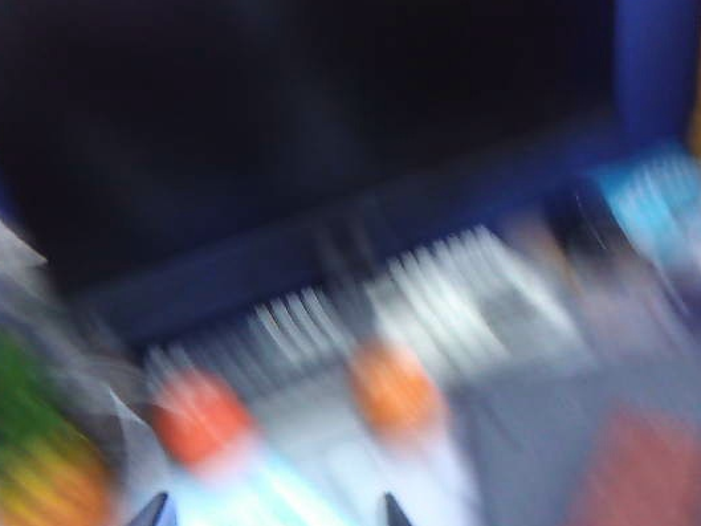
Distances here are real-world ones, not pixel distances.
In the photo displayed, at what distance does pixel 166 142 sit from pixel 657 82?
669 mm

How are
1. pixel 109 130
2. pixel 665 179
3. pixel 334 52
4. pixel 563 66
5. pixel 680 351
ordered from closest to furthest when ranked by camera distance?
1. pixel 109 130
2. pixel 334 52
3. pixel 680 351
4. pixel 563 66
5. pixel 665 179

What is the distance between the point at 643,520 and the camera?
1.304 ft

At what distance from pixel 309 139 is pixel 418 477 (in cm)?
32.1

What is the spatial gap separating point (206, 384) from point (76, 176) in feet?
0.737

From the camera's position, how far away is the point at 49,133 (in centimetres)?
46.5

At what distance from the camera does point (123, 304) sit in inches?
21.07

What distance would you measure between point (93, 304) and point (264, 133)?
213mm

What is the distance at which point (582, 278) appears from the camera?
28.83 inches

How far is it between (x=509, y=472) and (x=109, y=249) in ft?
1.256

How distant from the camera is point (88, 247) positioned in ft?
1.664

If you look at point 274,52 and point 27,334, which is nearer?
point 274,52

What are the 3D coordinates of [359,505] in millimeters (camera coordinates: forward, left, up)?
(514, -8, -206)

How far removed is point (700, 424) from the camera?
48.7 cm

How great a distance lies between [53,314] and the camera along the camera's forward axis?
0.552 metres

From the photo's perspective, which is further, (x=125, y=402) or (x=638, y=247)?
(x=638, y=247)

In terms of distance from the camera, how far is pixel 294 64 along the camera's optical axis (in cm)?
51.6

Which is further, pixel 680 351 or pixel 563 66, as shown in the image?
pixel 563 66

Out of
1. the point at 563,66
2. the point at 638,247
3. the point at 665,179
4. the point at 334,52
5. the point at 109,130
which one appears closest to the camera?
the point at 109,130

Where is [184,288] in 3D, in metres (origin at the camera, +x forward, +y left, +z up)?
(0.552, 0.153, -0.023)

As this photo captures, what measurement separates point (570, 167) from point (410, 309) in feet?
1.023

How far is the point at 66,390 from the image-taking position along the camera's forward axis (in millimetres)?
523

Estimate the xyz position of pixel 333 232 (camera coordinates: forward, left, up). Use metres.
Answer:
(0.588, 0.017, 0.030)
